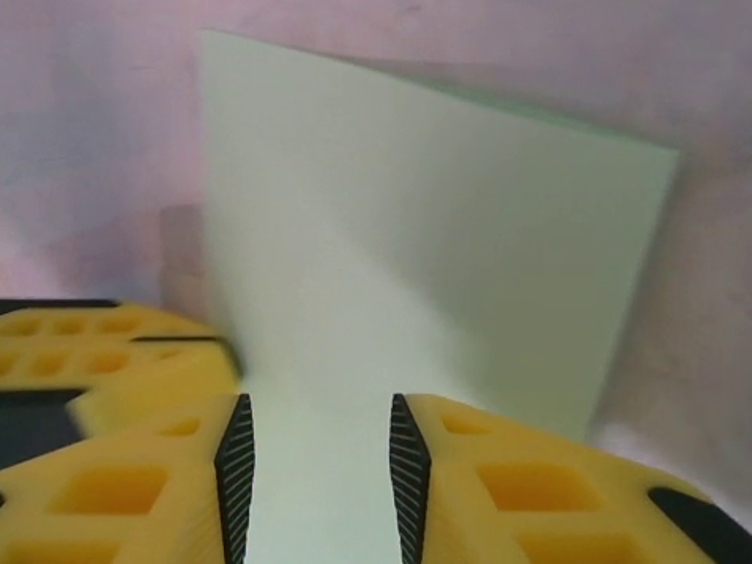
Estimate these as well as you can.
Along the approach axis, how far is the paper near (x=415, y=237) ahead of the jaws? 2.5 cm along the approach axis.
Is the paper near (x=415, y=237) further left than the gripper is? no
